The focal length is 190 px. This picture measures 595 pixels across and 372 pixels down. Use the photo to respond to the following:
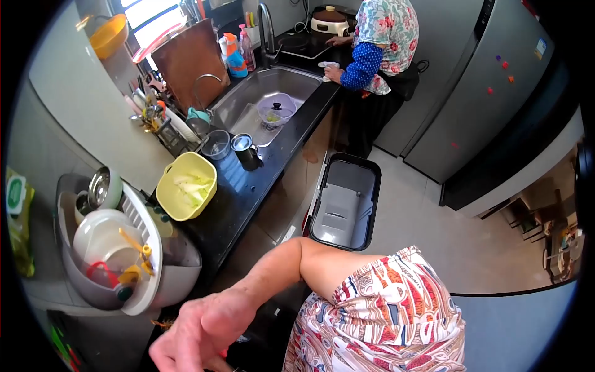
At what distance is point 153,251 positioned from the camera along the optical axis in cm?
28.7

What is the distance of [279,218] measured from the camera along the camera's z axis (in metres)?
1.225

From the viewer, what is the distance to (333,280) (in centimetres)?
22.4

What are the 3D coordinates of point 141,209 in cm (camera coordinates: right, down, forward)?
(-36.3, 5.6, 32.8)

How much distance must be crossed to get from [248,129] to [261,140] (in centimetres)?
12.1

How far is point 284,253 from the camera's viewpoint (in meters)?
0.277

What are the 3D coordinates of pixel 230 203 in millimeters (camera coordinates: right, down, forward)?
(-221, 56, 591)

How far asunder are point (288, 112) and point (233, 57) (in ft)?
1.399

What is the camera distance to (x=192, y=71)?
1.989 feet

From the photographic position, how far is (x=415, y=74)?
1.978 feet

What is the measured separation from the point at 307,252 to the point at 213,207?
42.6 cm

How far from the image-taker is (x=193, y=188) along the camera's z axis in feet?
1.926

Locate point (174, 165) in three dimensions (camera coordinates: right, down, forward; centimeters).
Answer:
(-43.4, -7.1, 56.6)

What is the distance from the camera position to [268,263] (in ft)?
0.812

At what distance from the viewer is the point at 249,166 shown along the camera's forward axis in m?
0.687

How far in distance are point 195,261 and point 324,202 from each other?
0.593 m
